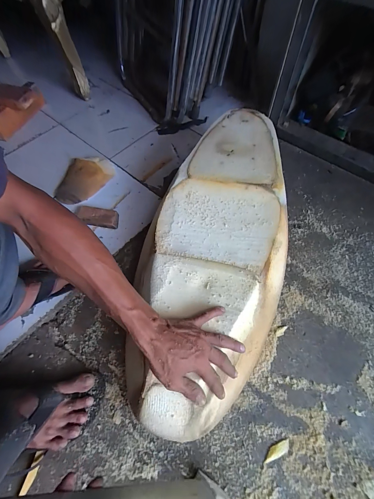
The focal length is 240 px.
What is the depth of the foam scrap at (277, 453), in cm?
43.5
